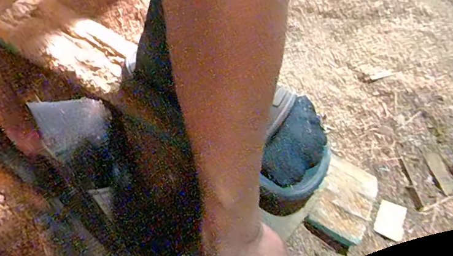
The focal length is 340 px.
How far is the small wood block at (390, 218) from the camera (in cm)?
42.0
